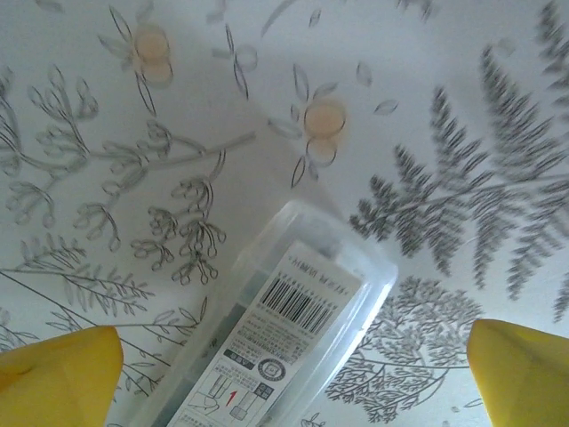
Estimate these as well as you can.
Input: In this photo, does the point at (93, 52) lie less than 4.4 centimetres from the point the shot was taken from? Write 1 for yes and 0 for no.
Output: 0
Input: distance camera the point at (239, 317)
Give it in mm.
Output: 106 millimetres.
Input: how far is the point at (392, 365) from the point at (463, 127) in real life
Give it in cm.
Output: My estimate is 8.6 centimetres.
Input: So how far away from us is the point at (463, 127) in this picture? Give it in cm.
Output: Close to 10.8 centimetres.
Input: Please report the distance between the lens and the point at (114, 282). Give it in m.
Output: Somewhere near 0.122 metres.
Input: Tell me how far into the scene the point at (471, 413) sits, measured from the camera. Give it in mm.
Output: Depth: 129 millimetres.
